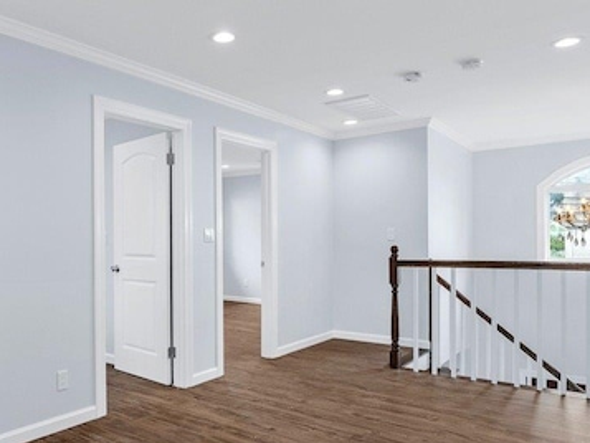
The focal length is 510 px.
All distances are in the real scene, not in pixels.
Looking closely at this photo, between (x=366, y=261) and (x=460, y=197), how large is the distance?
5.71 ft

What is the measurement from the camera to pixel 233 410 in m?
3.51

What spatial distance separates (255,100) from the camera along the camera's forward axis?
4.69m

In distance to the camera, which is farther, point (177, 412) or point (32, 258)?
point (177, 412)

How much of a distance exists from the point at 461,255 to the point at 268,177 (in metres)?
3.11

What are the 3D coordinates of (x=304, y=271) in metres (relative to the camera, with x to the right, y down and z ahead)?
(0.08, 0.56, 5.63)

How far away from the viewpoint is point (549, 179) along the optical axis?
715 cm

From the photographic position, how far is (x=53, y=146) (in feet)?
9.95

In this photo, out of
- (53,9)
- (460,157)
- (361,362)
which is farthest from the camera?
(460,157)

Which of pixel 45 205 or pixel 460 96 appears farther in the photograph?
pixel 460 96

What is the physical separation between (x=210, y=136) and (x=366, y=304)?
109 inches

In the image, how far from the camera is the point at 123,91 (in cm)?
354

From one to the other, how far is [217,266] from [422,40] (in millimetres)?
2293

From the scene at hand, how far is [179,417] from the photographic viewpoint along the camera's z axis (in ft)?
10.9

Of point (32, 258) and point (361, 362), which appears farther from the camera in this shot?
point (361, 362)

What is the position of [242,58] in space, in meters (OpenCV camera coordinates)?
(-0.39, -1.14, 3.63)

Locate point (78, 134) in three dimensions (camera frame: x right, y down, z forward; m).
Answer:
(-1.42, -0.57, 3.19)

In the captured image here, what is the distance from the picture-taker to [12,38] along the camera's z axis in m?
2.84

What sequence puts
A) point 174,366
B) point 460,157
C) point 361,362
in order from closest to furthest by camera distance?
point 174,366 < point 361,362 < point 460,157

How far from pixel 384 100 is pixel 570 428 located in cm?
295

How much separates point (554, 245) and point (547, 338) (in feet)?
3.91

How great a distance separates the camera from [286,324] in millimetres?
5287

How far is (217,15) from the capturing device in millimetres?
2921
